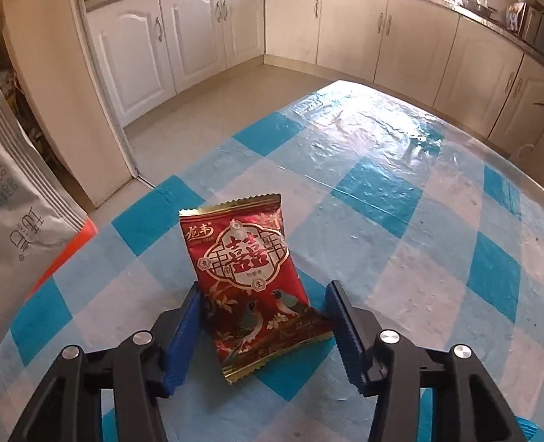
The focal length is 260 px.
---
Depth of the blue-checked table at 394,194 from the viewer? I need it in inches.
6.6
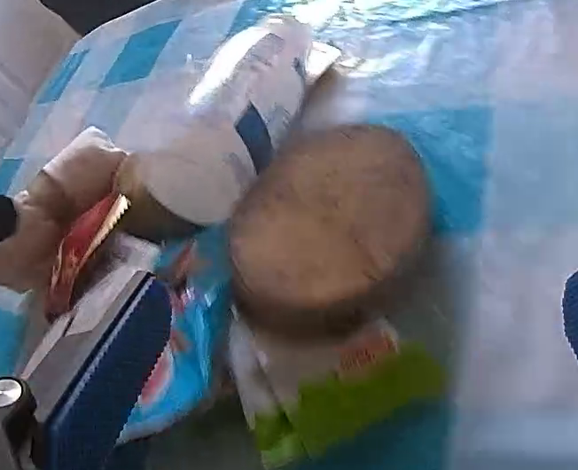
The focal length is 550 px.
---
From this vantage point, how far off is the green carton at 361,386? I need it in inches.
5.6
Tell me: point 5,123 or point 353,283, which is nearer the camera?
point 353,283
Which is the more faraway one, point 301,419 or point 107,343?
point 301,419
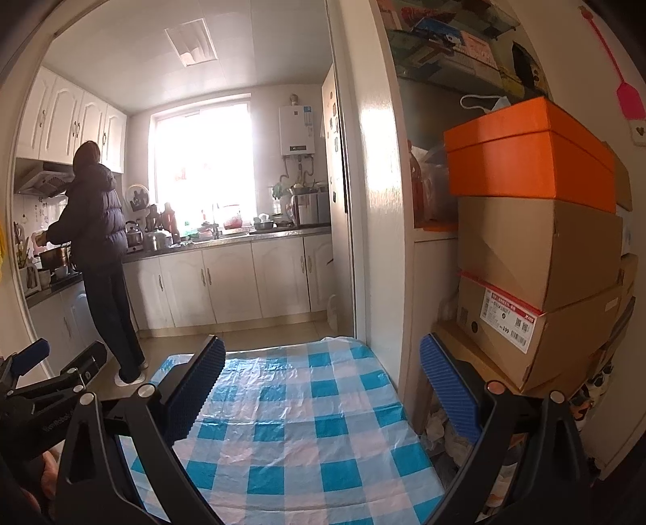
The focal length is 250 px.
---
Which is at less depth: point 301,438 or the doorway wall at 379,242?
point 301,438
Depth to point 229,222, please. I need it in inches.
87.2
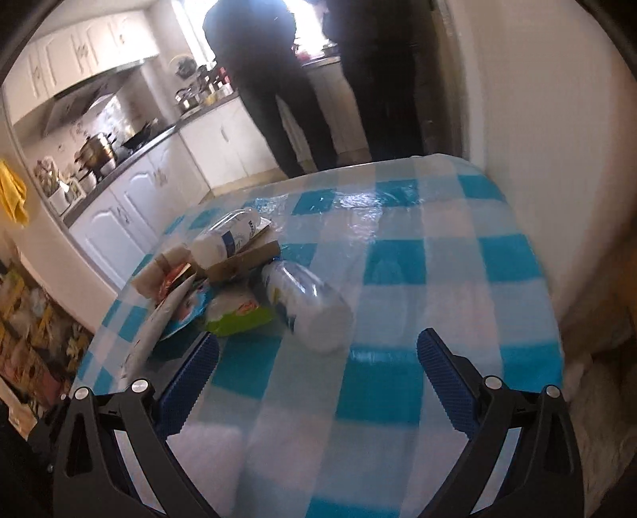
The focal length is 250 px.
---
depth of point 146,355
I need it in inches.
6.9
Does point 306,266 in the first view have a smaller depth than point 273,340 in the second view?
Yes.
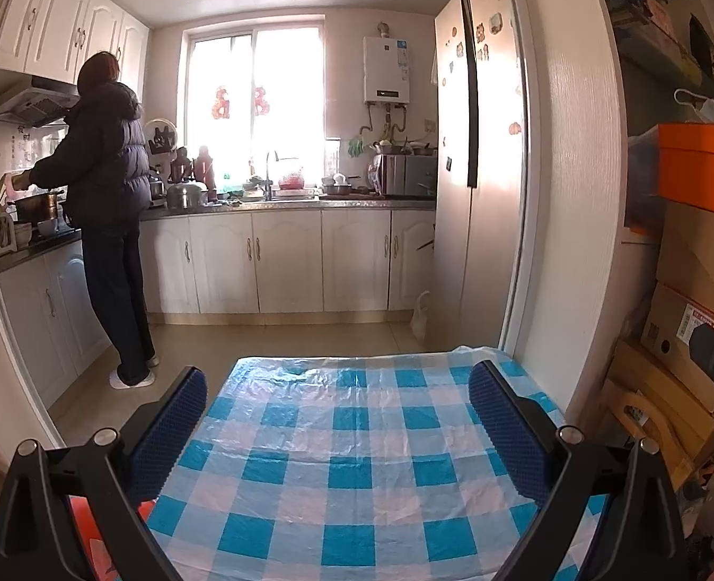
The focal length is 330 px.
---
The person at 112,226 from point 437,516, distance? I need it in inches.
55.0
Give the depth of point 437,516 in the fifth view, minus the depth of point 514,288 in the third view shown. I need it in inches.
2.3
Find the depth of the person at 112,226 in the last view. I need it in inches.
40.2
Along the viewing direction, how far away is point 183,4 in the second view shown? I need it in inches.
14.3
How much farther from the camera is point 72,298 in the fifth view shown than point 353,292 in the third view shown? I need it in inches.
18.8
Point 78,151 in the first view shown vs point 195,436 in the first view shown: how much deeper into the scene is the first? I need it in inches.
24.8
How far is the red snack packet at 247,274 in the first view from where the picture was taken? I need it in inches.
4.2
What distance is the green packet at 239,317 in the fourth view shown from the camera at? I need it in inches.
7.4
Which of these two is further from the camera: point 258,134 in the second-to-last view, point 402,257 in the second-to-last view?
point 258,134 in the second-to-last view
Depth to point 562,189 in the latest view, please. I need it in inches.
18.1
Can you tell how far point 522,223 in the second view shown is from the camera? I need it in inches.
6.3
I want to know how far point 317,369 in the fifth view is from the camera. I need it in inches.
23.8
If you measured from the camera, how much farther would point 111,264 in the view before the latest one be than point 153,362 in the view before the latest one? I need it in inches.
33.7
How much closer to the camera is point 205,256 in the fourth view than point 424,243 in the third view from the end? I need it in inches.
6.7
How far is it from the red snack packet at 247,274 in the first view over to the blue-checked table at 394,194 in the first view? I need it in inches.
4.7
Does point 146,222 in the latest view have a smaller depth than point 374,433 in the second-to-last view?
No.
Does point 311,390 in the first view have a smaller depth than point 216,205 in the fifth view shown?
Yes.
